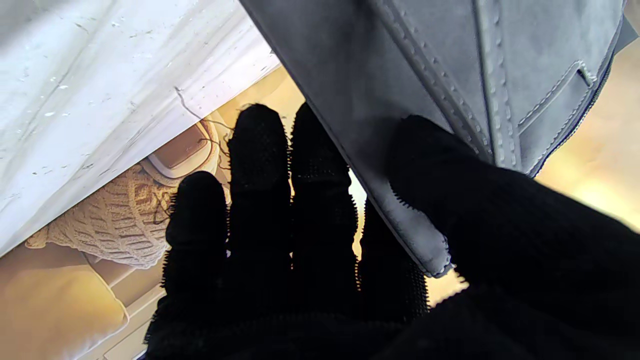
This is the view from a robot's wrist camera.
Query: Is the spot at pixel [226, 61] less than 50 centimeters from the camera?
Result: Yes.
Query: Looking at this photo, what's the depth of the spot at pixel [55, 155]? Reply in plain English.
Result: The picture puts the spot at pixel [55, 155] at a depth of 24.6 centimeters.
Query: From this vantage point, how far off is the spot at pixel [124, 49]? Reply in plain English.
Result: From the lens, the spot at pixel [124, 49] is about 17.7 centimeters away.
